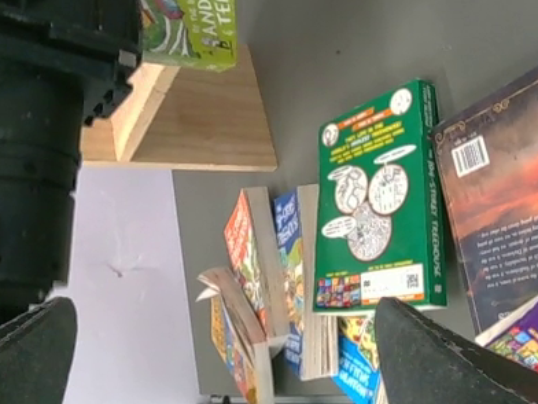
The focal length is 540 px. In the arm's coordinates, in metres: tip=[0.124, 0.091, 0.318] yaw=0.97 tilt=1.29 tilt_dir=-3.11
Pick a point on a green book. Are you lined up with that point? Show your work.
Green book: pixel (379, 217)
Going straight down, the gripper lands: right of the picture
Error right in the picture ≈ -0.233 m
Error up in the picture ≈ 0.041 m
Picture right, in the arm's axes = (cos(yaw), sin(yaw)) = (cos(0.97), sin(0.97)) = (0.565, 0.825)
Picture up, in the arm's axes = (-sin(yaw), cos(yaw)) = (-0.825, 0.565)
Move = error right * picture right + error up * picture up = -0.233 * (0.565, 0.825) + 0.041 * (-0.825, 0.565) = (-0.165, -0.169) m
Goal = tip + move = (0.124, 0.091) + (-0.165, -0.169) = (-0.041, -0.078) m
Length of the move = sqrt((-0.165)^2 + (-0.169)^2) = 0.236 m
Lined up (within 0.02 m)? 0.236 >= 0.02, so no
